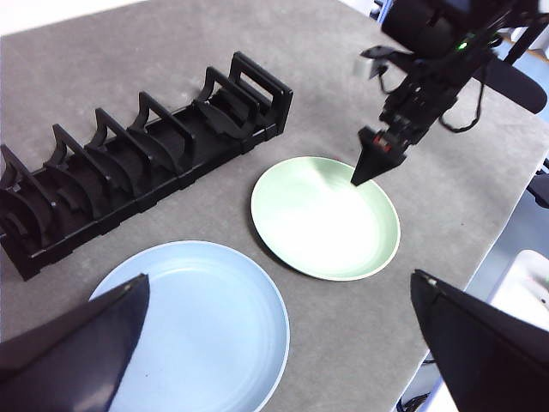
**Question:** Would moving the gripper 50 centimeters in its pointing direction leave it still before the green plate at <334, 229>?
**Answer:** nope

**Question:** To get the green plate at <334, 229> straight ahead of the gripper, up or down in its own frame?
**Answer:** down

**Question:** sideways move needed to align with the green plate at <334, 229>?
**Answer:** 0.072 meters right

